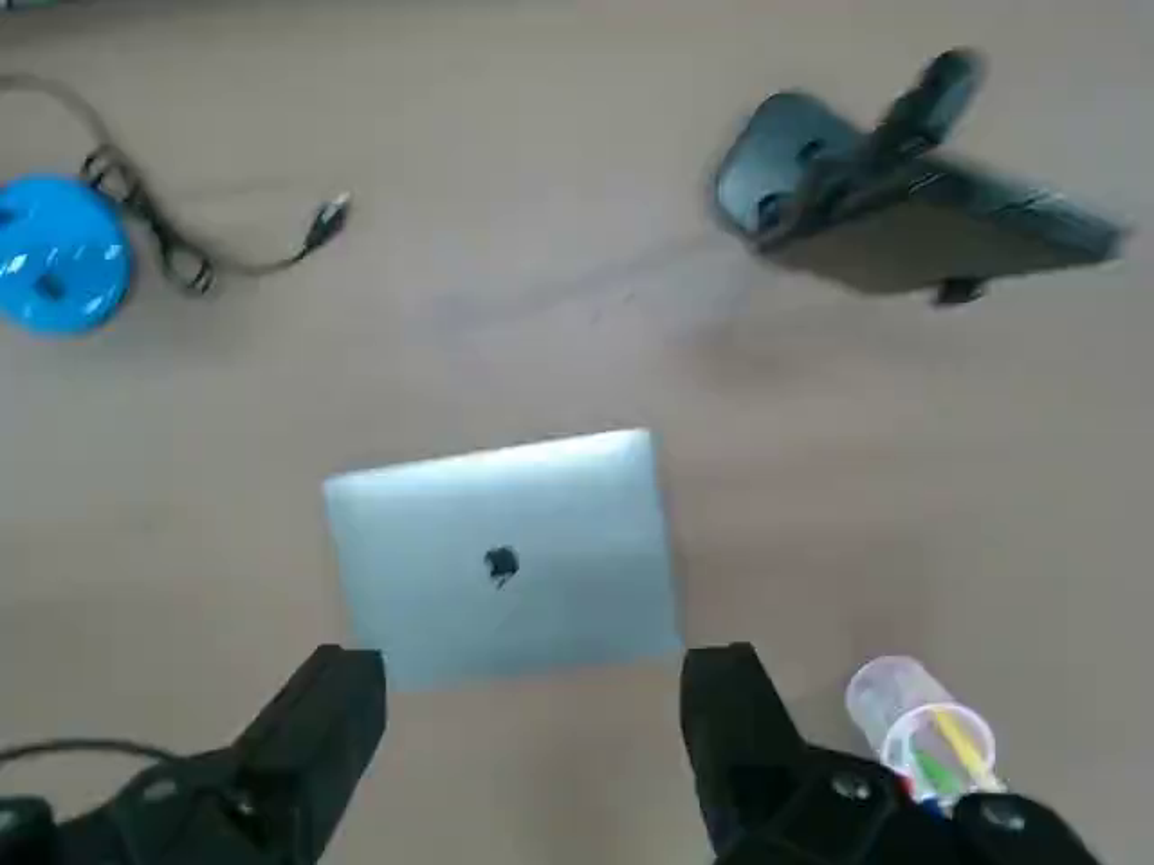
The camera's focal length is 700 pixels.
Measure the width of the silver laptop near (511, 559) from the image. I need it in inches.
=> Best guess: 8.2in.
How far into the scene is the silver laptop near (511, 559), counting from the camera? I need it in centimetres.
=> Its depth is about 63.8cm.
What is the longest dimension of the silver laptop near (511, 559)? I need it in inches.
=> Estimated 11.9in.
